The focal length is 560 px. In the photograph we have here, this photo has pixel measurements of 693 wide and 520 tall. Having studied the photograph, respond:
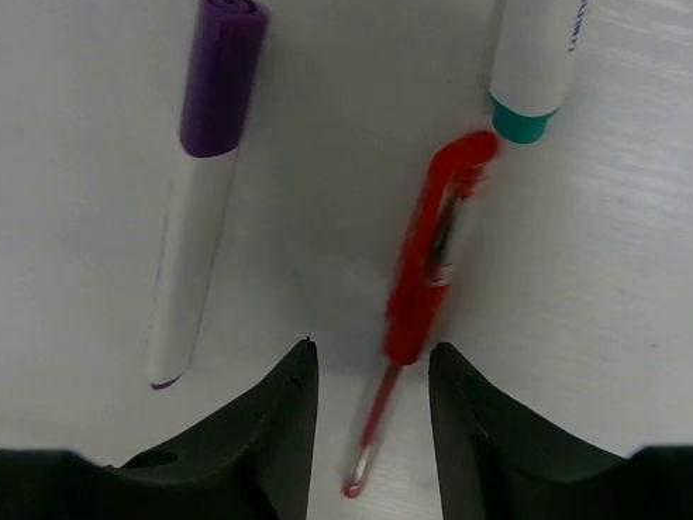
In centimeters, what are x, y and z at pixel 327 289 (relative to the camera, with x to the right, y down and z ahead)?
(-0.5, 0.8, 14.4)

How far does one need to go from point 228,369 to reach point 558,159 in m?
0.118

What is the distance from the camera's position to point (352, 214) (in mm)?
127

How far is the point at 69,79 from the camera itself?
121 millimetres

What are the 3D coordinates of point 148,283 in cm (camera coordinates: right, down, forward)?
(-5.5, 0.7, 15.8)

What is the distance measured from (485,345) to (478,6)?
3.33 inches

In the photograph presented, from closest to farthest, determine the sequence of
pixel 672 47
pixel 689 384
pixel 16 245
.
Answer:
1. pixel 672 47
2. pixel 689 384
3. pixel 16 245

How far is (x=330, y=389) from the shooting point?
17.1cm

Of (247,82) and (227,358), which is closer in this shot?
(247,82)

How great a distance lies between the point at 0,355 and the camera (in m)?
0.200

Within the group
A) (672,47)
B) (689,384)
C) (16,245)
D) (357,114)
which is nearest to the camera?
(672,47)

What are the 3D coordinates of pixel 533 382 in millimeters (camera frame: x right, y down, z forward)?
(52, 34, 150)

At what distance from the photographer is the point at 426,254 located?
0.129 meters

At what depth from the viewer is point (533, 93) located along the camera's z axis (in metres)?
0.093

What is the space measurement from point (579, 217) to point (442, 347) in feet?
0.145

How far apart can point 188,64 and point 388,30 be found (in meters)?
0.041

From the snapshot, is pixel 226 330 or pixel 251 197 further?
pixel 226 330

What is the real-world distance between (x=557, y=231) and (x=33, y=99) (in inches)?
4.67

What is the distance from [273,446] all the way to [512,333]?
0.079m

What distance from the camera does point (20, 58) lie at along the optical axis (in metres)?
0.121

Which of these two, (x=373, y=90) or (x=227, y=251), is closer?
(x=373, y=90)

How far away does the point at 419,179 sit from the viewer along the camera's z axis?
117 mm

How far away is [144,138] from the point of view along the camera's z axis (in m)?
0.127
